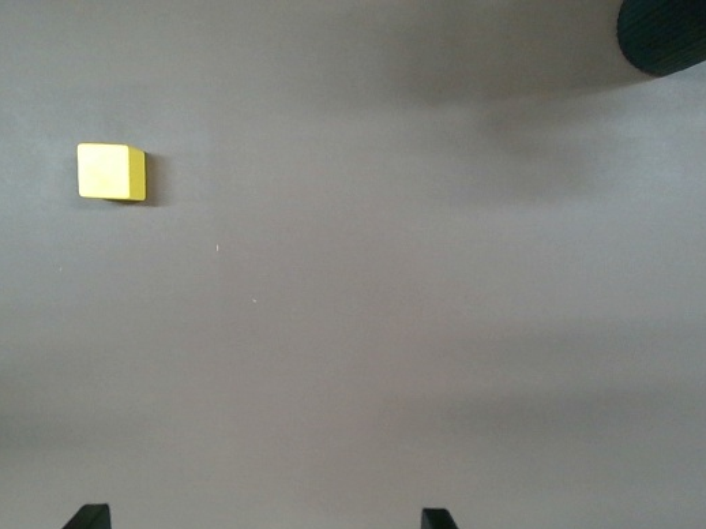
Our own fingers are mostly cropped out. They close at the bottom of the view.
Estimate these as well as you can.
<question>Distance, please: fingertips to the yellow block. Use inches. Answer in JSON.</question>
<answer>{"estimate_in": 17.0}</answer>
